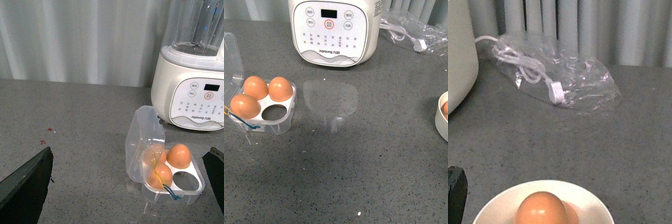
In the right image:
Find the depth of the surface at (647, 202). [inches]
14.9 in

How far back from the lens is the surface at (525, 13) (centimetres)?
63.8 cm

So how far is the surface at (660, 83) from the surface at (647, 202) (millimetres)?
279 mm

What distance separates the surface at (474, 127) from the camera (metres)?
0.498 m

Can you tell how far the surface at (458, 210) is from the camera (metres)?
0.099 m

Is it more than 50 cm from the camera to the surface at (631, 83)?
yes

